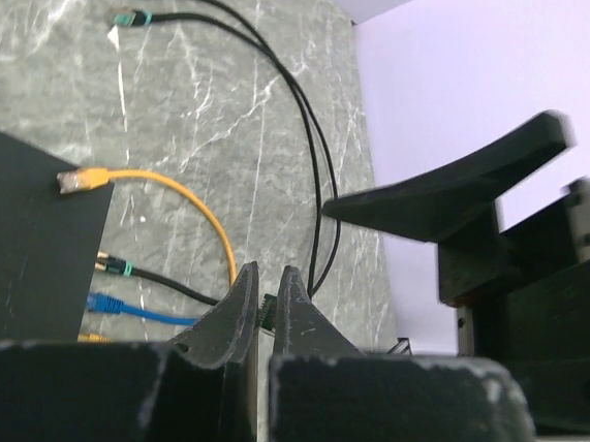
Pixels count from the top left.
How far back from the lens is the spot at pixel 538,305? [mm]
about 165 millimetres
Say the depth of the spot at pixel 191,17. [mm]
about 436 millimetres
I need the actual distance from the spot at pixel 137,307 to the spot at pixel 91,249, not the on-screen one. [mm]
about 66 millimetres
